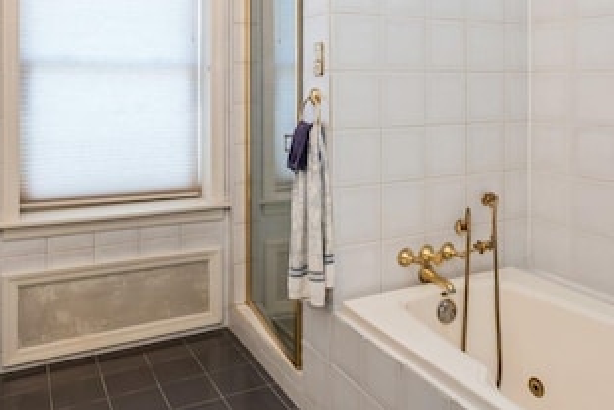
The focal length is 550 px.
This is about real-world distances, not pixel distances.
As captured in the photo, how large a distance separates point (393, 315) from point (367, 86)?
30.3 inches

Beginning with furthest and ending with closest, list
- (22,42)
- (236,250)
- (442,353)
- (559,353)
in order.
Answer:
1. (236,250)
2. (22,42)
3. (559,353)
4. (442,353)

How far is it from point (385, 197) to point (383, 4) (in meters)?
0.68

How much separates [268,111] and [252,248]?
0.70m

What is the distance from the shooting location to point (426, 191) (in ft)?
6.85

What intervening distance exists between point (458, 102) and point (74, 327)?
1944mm

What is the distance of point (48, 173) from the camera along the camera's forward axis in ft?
8.25

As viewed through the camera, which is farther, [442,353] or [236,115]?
[236,115]

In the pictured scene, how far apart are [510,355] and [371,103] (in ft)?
3.42

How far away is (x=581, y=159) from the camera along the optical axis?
2.09m

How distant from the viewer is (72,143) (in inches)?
99.6

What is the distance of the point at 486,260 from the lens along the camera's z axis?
2.27 m

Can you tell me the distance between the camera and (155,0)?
2.57 meters

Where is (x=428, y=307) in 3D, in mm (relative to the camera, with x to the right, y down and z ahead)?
(425, 346, 2032)

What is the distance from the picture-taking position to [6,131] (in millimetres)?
2305

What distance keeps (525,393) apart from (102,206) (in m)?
1.93

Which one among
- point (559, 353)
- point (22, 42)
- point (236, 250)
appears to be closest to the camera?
point (559, 353)

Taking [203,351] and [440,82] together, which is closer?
[440,82]

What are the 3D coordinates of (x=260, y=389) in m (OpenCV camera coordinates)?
(-0.19, 0.73, 2.38)

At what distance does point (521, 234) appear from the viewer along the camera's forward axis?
92.6 inches

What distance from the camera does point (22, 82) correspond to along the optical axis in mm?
2374

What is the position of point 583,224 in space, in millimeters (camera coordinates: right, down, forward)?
(1030, 60, 2127)

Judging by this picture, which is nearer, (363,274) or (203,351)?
(363,274)
